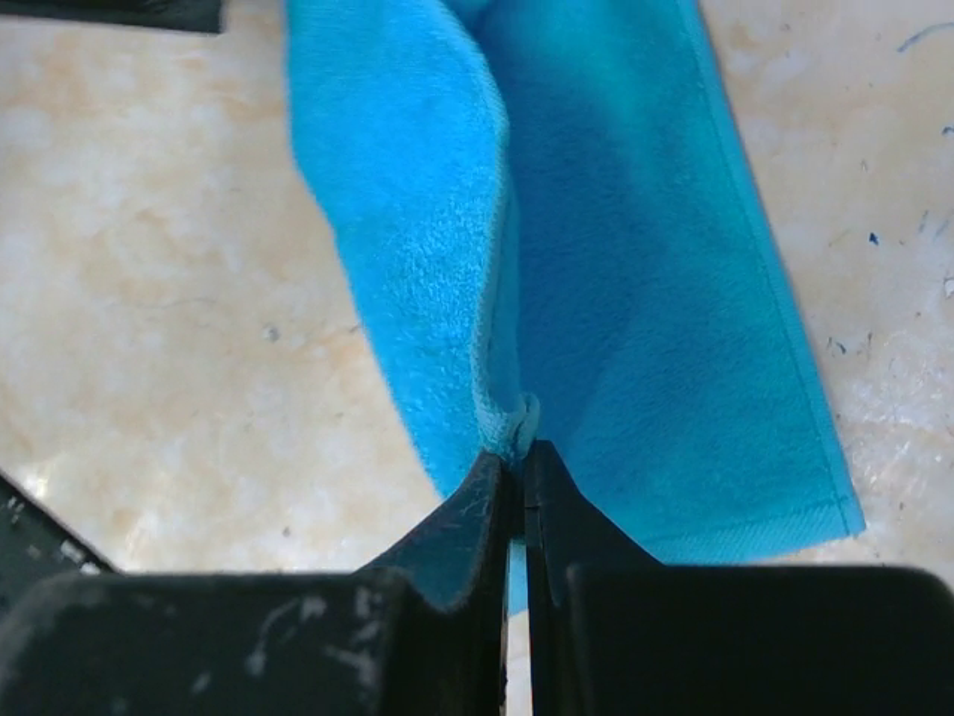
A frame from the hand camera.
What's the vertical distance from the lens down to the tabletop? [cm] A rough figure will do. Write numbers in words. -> twenty-two centimetres
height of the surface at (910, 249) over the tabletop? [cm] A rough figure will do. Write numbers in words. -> zero centimetres
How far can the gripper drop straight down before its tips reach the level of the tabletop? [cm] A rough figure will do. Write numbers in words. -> nine centimetres
